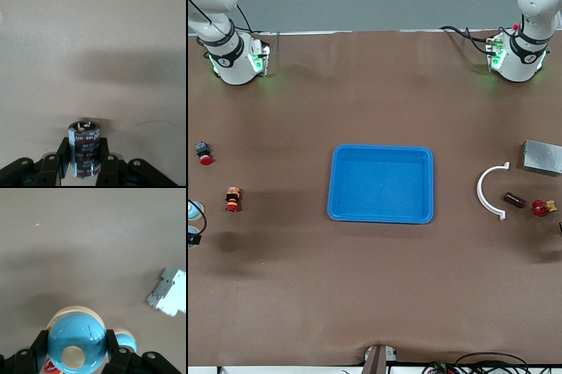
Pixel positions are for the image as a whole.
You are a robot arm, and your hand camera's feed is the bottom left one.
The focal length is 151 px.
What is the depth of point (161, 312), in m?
0.301
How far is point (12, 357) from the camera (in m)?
0.114
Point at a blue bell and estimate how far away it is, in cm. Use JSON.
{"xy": [76, 342], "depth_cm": 12.6}
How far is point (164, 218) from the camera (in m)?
0.262
